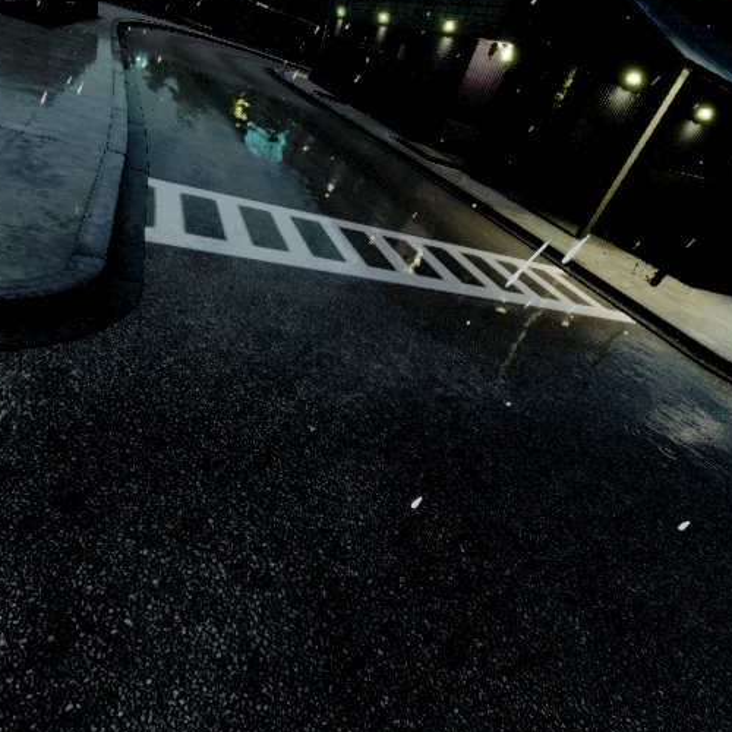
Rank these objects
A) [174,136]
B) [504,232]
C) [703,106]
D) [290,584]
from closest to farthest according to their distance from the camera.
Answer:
1. [290,584]
2. [174,136]
3. [504,232]
4. [703,106]

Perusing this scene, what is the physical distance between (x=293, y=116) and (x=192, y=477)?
70.9ft

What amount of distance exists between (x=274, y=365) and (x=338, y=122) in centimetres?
2382

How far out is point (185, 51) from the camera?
98.0 feet

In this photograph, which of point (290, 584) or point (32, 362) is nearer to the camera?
point (290, 584)

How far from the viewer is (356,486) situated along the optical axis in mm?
3967

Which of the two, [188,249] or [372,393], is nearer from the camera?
[372,393]

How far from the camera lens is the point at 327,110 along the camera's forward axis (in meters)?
27.2

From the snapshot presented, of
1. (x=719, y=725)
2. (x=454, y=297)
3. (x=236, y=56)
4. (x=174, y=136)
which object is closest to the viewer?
(x=719, y=725)

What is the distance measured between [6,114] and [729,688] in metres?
11.9

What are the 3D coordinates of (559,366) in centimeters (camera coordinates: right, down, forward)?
(300, 0, 758)

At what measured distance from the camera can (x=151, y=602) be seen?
265 cm

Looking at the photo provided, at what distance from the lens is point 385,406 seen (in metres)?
5.06

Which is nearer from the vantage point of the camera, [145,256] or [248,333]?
[248,333]

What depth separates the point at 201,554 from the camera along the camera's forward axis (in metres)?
2.99

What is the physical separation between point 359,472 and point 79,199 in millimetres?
5239

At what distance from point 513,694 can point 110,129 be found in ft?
35.4

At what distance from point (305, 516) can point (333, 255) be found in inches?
220

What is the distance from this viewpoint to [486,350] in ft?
23.4

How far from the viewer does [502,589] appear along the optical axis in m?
3.68

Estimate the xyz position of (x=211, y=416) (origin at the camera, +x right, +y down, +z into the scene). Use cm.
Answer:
(-136, 44, 400)

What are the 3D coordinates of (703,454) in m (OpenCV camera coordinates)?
(4.55, 1.19, 6.79)

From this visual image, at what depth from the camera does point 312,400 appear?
4.69m
